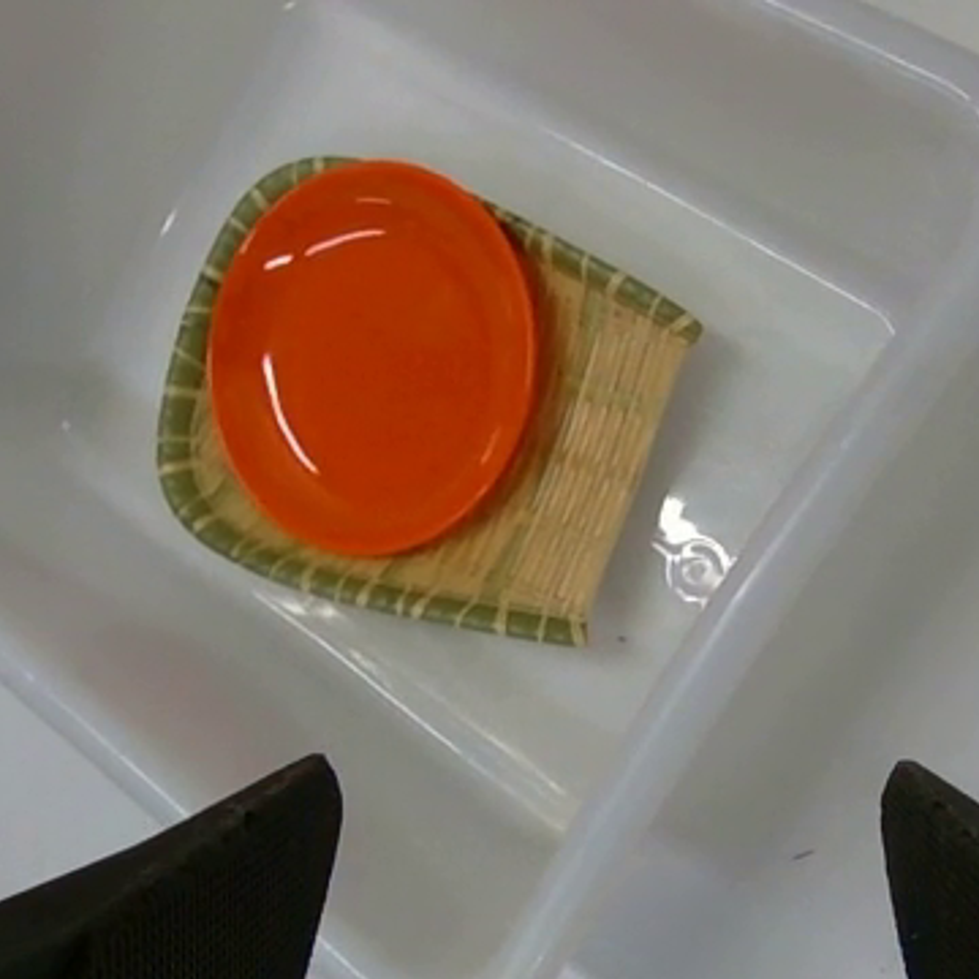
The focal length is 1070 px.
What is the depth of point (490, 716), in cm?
43.4
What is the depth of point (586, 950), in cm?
42.5
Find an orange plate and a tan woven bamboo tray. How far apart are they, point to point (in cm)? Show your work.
Orange plate: pixel (373, 311), depth ≈ 41.5 cm
Tan woven bamboo tray: pixel (520, 569), depth ≈ 40.1 cm
Offset in the image plane ≈ 11.8 cm
Depth offset = 41.5 - 40.1 = 1.4 cm
Total distance = √(offset in the image plane² + depth offset²) = √(11.8² + 1.4²) = 11.9 cm
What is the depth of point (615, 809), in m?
0.289
